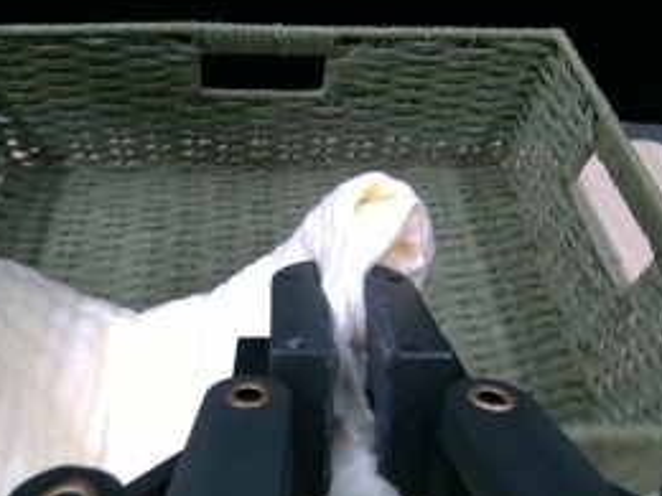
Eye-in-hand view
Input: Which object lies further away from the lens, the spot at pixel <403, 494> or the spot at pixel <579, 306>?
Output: Farther: the spot at pixel <579, 306>
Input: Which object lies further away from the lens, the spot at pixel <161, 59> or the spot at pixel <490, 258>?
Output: Farther: the spot at pixel <490, 258>
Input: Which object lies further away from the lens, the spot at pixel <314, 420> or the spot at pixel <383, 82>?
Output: Farther: the spot at pixel <383, 82>
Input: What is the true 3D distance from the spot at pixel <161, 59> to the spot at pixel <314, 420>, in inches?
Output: That's roughly 12.3 in.
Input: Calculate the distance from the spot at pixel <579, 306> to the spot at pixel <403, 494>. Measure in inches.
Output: approx 11.6 in
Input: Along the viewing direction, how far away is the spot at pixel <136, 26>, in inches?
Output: It's roughly 12.4 in from the lens.
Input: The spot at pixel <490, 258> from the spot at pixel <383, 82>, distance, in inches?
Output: 5.5 in
